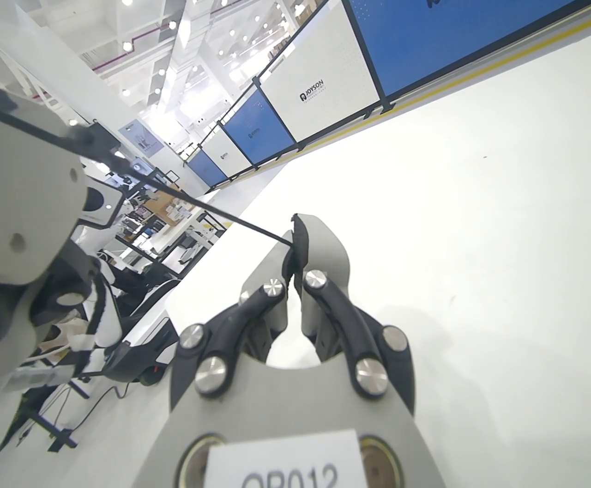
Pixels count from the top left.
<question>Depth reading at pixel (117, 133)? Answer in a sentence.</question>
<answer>The depth is 4.27m.</answer>
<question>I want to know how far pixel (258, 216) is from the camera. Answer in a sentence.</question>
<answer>It's roughly 0.54m from the lens.</answer>
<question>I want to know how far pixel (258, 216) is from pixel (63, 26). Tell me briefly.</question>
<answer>Close to 7.54m.</answer>
